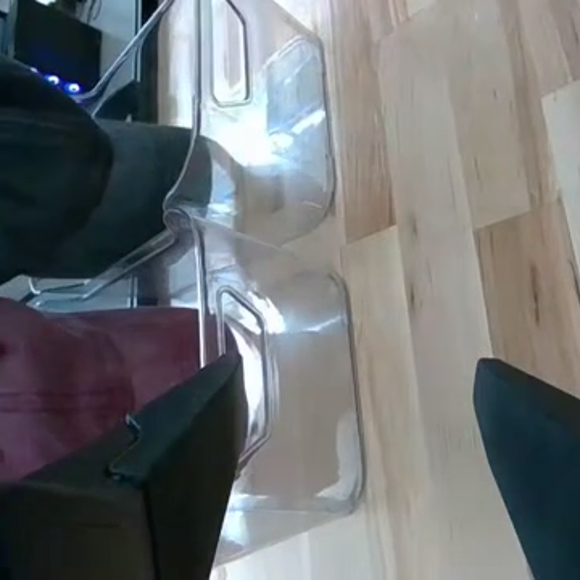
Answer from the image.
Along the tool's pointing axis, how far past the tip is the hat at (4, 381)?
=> Approximately 6.5 inches
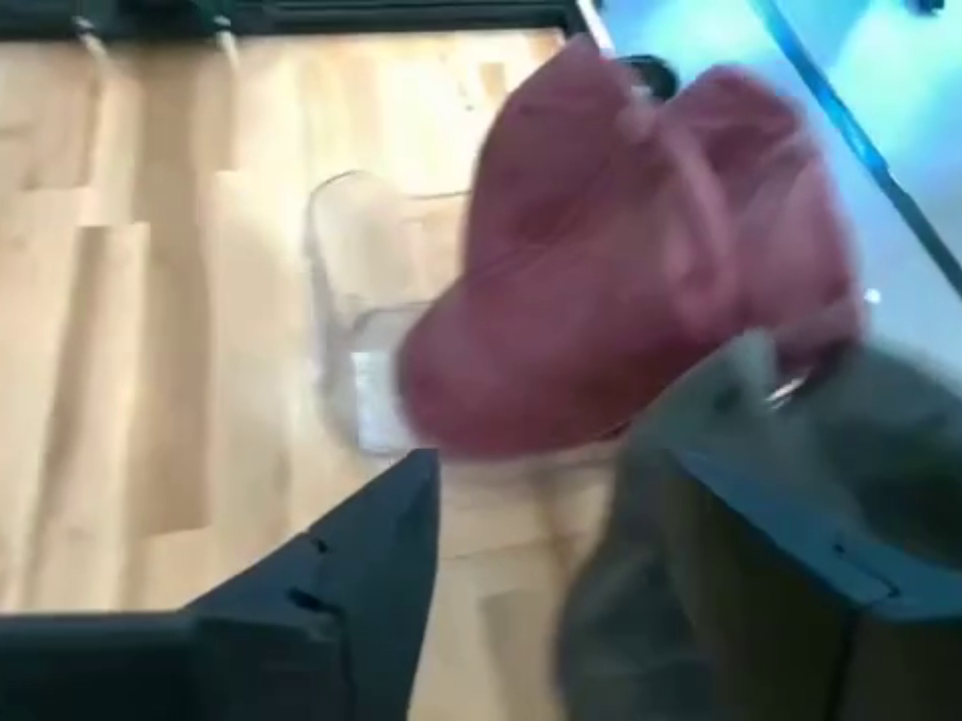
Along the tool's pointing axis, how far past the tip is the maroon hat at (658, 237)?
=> Approximately 7.5 inches
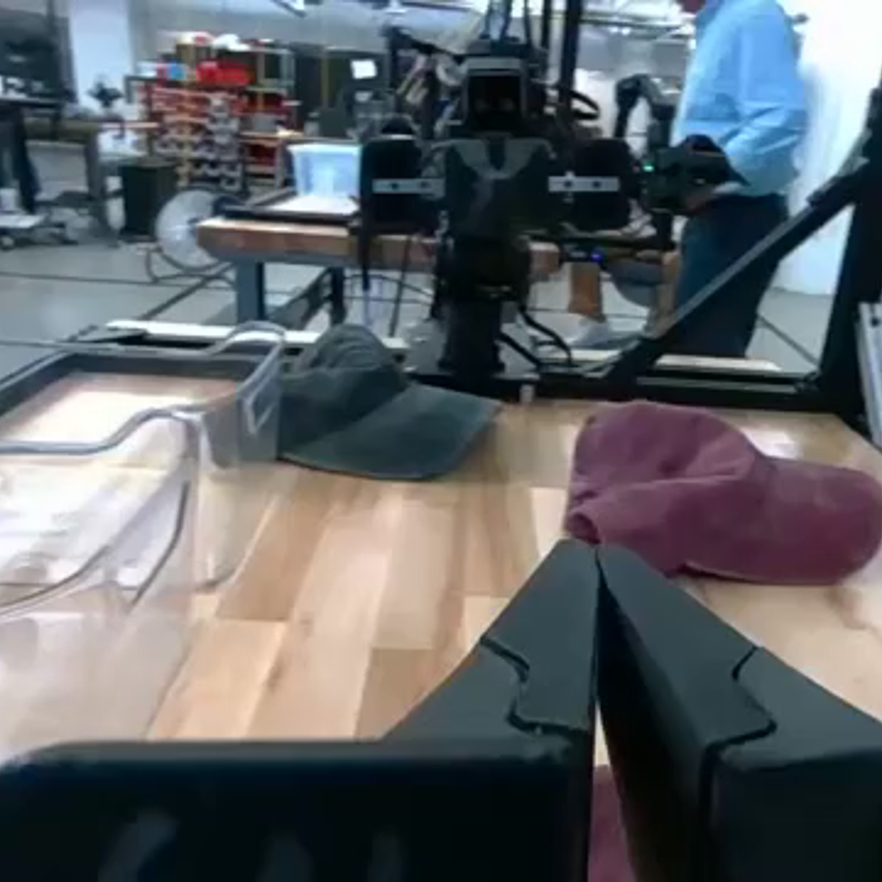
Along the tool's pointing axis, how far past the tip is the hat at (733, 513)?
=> Approximately 12.8 inches
